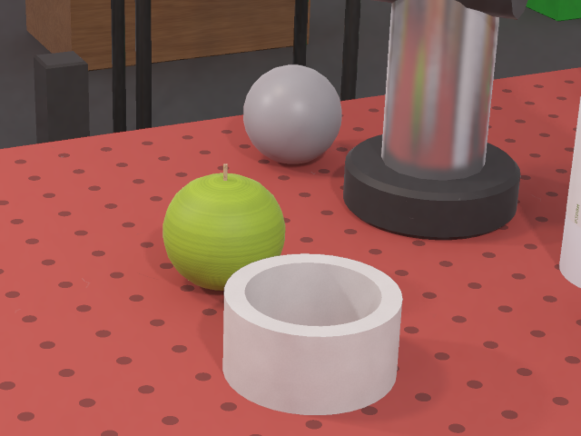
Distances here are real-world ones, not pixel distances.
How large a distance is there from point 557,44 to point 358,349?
3122 millimetres

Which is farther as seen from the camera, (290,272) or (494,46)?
(494,46)

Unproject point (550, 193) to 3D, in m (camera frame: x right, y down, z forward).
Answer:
(0.192, -0.018, 1.048)

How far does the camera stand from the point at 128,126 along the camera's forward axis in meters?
3.095

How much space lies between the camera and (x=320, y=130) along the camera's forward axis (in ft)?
3.427

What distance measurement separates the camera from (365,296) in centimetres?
81.2

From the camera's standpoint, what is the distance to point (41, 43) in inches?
141.36

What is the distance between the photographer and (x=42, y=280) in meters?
0.893

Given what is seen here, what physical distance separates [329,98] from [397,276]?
0.188 m

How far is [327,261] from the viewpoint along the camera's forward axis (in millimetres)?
823

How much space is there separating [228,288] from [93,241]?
0.188 meters

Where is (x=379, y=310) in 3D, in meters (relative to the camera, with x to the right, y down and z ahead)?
(0.048, 0.050, 0.771)

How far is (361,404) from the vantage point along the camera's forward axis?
76.8cm

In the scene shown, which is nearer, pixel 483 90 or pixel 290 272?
pixel 290 272

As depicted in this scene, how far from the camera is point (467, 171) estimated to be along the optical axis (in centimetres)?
97.8

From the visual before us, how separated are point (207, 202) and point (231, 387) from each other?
0.125 meters

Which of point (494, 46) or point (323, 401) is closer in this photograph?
point (323, 401)
